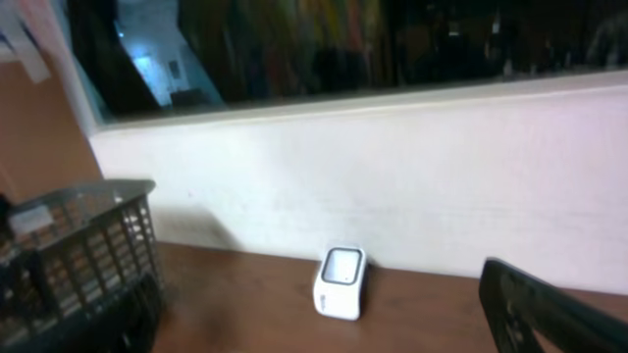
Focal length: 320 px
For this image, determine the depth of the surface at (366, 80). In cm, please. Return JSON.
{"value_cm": 65.1}
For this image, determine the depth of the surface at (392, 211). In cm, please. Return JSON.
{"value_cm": 65.8}
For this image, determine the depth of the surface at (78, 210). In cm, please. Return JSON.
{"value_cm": 75.1}
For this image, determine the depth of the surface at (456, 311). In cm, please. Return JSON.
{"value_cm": 56.7}
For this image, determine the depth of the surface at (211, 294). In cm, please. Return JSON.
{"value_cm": 71.7}
